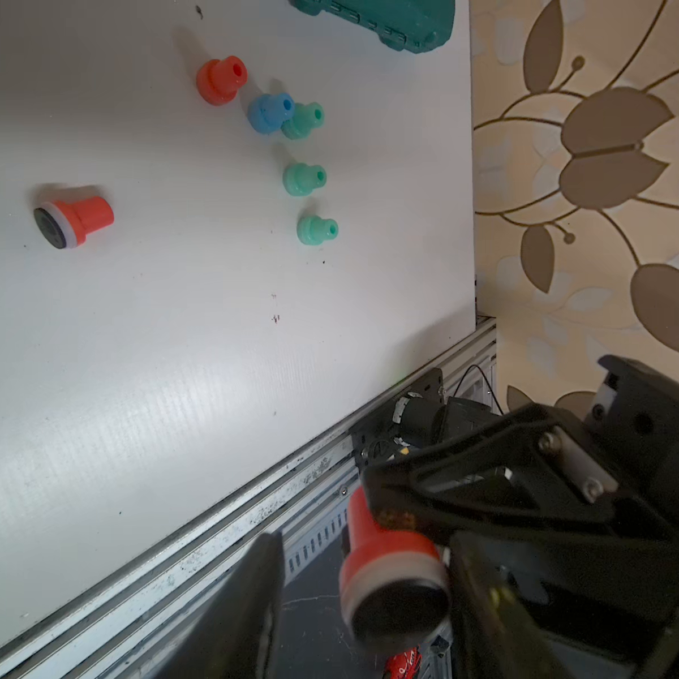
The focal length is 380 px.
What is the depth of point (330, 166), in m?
0.387
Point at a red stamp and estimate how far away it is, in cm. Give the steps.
Location: (221, 80)
Edge pixels: (202, 98), (240, 60)
Span in pixels = sqrt((240 - 202)^2 + (98 - 60)^2) = 54 px
Actual span ≈ 4.0 cm
Distance = focal length * actual span / span in pixels = 380 * 4.0 / 54 = 28.1 cm
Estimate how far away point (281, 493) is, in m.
0.390
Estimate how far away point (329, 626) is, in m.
0.466
